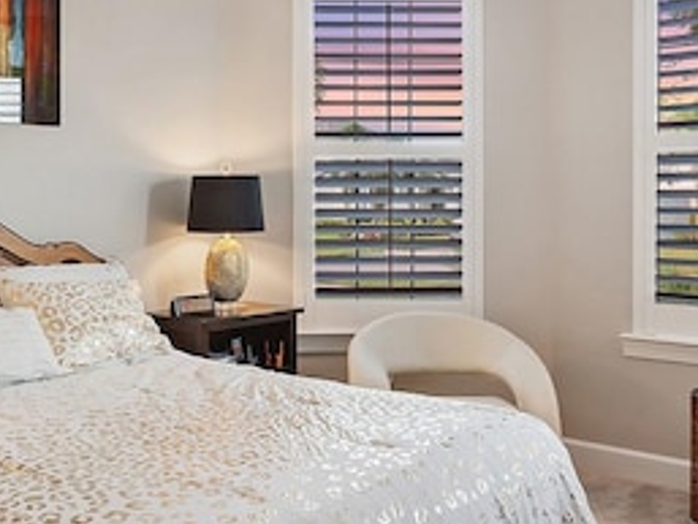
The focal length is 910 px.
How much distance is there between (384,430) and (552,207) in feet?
8.54

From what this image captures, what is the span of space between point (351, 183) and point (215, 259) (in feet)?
2.90

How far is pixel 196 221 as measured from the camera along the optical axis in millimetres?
4049

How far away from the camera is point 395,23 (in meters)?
4.56

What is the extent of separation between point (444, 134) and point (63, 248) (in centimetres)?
200

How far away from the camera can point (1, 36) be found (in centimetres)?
350

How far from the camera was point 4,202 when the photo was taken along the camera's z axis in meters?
3.56

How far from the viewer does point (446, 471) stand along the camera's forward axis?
2.18 meters

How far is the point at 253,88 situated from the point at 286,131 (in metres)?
0.28

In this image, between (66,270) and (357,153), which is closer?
(66,270)

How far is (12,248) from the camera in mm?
3506

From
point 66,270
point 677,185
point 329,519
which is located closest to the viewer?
point 329,519

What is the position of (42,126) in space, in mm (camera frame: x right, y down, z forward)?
(-1293, -572, 3689)

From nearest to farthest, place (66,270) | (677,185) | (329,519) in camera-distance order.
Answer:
1. (329,519)
2. (66,270)
3. (677,185)

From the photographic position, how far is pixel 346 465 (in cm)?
210

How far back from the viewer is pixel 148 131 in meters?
4.16

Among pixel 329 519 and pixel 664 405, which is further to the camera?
pixel 664 405

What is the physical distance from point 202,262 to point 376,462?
8.17ft

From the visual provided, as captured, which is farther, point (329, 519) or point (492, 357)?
point (492, 357)

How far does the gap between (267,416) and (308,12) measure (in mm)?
2584

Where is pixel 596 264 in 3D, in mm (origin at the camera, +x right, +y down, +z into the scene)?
(1186, 3, 4588)

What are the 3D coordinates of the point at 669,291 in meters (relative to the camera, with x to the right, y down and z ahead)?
(1.47, 0.13, 4.41)

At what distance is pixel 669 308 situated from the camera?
14.5 feet
